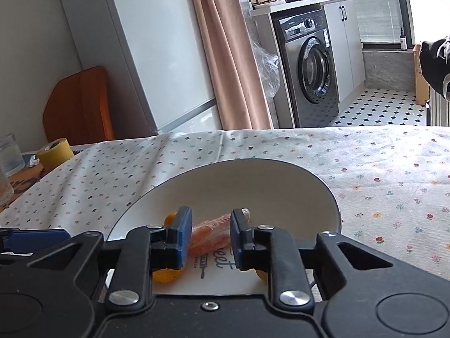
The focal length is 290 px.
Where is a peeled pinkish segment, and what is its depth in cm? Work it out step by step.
Location: (211, 236)
Edge pixels: (205, 221), (215, 250)
Size in the image = √((215 − 205)² + (250 − 221)²) = 31 px
True size ≈ 2.7 cm
Distance from the camera = focal length × true size ÷ size in the image = 290 × 2.7 ÷ 31 = 25.3 cm
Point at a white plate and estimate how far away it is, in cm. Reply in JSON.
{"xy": [282, 195], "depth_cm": 27.2}
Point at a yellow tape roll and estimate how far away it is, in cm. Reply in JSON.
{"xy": [57, 151], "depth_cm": 56.8}
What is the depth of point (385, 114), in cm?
188.6
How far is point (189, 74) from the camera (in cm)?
117.2
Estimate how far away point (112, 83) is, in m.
1.169
